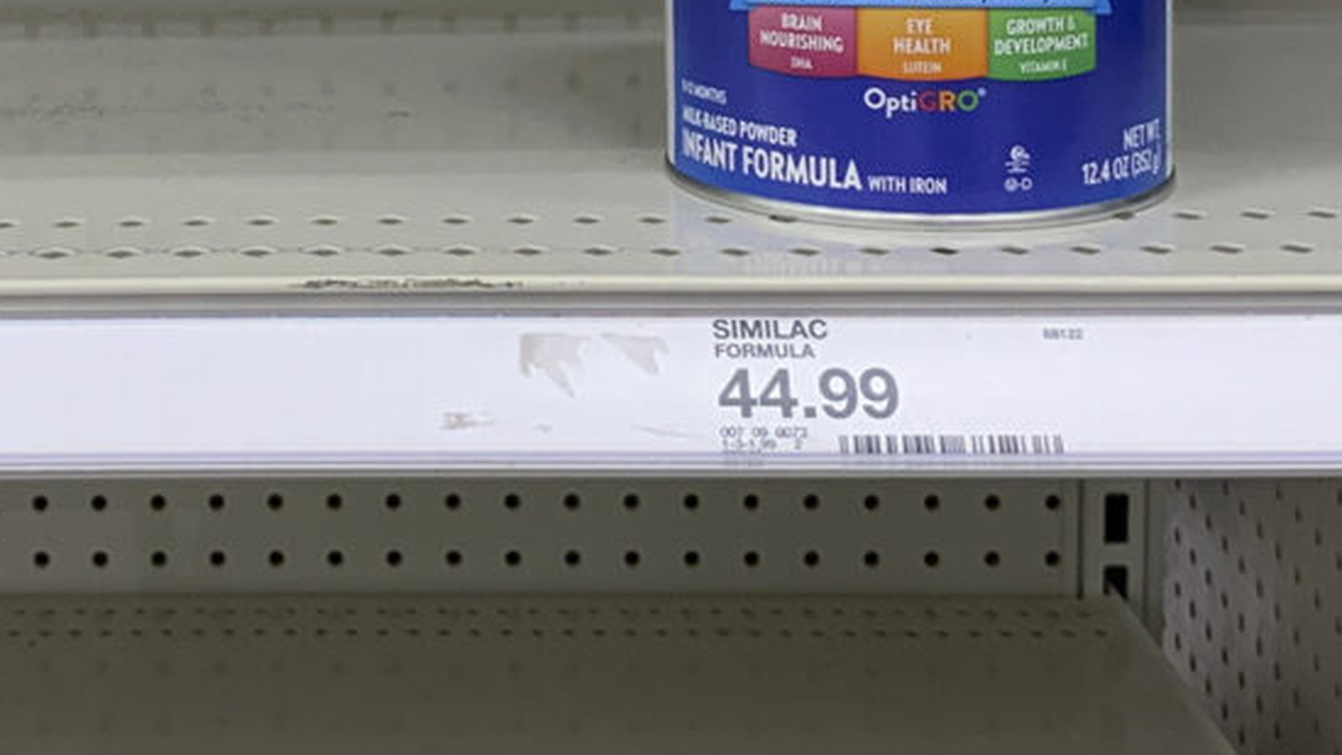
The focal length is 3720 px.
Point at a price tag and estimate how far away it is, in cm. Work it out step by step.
Pixel: (844, 397)
Edges: (695, 365), (1067, 441)
Size in pixels = sqrt((1067 - 695)^2 + (441 - 365)^2) = 380 px
True size ≈ 7.4 cm
Depth = focal length * true size / size in pixels = 3720 * 7.4 / 380 = 72.4 cm
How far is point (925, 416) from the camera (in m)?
0.724
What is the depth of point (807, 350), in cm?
72.6
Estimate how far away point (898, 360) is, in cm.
72.6
